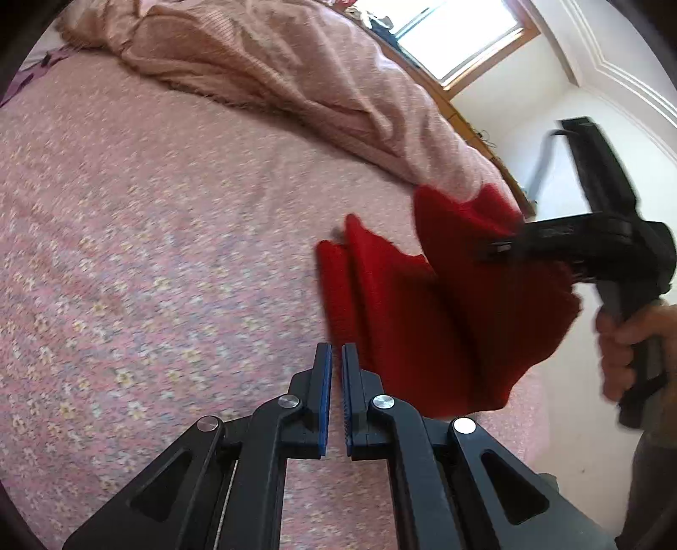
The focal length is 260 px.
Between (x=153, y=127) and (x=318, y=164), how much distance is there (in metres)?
0.228

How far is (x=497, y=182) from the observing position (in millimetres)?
719

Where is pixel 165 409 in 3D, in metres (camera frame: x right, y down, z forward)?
(-0.097, 0.070, 0.109)

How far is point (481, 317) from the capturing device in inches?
9.55

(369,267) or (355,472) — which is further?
(369,267)

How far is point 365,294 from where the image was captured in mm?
243

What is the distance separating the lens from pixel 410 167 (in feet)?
1.590

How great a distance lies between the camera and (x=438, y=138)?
44.2cm

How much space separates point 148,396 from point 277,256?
0.152 m

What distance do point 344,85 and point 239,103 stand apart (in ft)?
0.534

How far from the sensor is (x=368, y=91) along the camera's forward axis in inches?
13.55

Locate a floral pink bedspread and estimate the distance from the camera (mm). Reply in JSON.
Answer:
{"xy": [126, 253], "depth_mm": 130}

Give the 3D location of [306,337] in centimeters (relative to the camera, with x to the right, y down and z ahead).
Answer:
(-2.5, 4.1, 19.7)

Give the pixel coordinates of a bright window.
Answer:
(460, 30)

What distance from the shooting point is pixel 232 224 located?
204 mm

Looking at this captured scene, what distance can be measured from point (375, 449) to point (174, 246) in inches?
6.91

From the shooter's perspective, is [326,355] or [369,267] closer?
[326,355]

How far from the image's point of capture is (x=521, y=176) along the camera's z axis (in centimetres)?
193.1

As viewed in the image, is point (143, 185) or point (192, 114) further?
point (192, 114)
